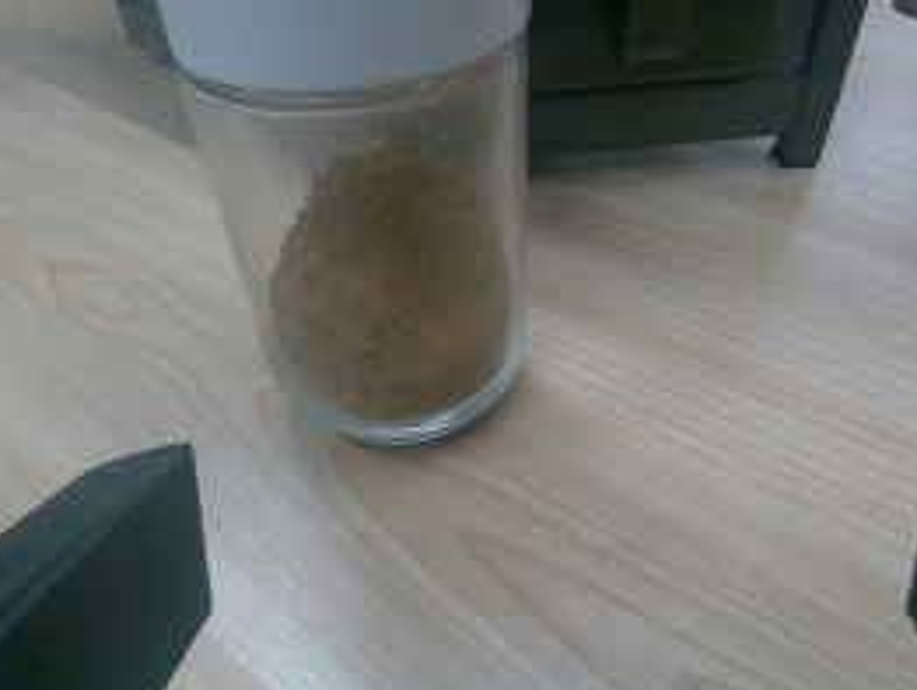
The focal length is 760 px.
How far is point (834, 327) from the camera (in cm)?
18.7
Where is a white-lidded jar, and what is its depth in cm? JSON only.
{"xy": [351, 96], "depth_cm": 10.5}
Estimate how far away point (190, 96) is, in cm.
11.6
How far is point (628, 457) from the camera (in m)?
0.160
